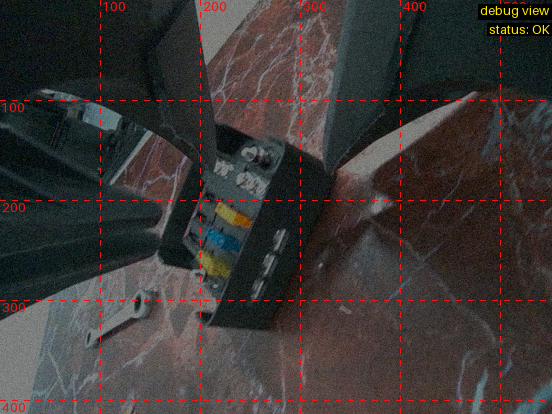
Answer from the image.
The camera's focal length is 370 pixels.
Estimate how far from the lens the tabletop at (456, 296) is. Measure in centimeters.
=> roughly 11.4cm
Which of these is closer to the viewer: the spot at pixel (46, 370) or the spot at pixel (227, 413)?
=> the spot at pixel (227, 413)
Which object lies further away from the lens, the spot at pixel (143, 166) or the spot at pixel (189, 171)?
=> the spot at pixel (143, 166)
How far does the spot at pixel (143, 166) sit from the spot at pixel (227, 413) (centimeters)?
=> roughly 28.5cm
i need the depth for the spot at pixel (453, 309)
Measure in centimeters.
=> roughly 11.3cm
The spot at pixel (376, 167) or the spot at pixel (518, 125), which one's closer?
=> the spot at pixel (518, 125)
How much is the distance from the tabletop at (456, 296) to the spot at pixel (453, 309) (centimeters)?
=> roughly 0.4cm
